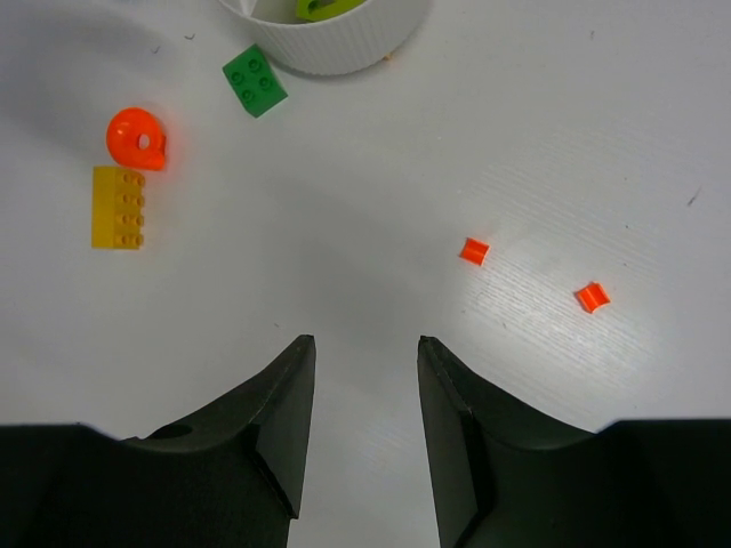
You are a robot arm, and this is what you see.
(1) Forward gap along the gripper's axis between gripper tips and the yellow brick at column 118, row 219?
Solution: Still 18.3 cm.
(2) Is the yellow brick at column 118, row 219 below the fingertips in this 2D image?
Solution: No.
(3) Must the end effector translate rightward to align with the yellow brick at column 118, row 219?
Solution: No
